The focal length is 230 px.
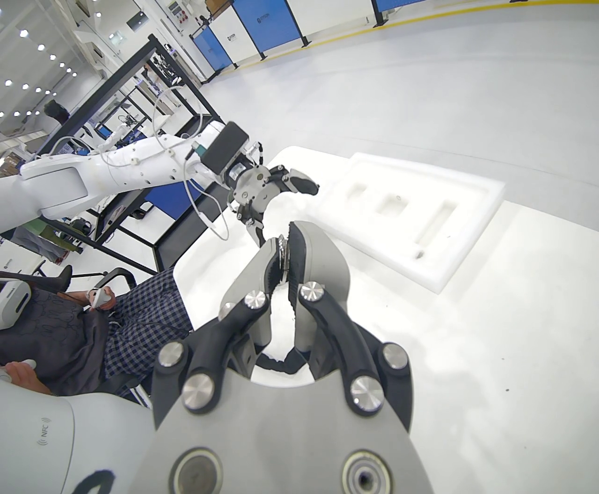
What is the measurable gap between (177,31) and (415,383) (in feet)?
21.76

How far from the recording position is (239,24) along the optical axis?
12.312ft

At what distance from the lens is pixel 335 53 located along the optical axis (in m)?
2.60

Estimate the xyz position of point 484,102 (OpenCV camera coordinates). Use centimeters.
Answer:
(111.4, -78.0, 117.0)

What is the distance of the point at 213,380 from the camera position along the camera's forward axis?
59 millimetres

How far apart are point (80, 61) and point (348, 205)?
7.26 meters

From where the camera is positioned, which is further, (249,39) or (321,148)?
(249,39)

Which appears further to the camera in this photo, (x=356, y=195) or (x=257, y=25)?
(x=257, y=25)

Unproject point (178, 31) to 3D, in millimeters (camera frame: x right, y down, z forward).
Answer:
(-2368, -4380, 4402)

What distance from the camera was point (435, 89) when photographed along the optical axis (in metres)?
1.42

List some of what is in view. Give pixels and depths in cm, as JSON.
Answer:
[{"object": "small metal key", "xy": [281, 248], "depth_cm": 11.8}]

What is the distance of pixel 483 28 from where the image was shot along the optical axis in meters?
1.50

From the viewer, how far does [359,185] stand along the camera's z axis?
488 millimetres

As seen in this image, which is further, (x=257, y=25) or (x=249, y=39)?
(x=249, y=39)

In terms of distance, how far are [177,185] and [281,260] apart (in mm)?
2161

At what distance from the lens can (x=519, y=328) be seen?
266mm

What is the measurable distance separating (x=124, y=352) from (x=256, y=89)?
12.353 feet

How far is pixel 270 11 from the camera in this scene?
322.3cm
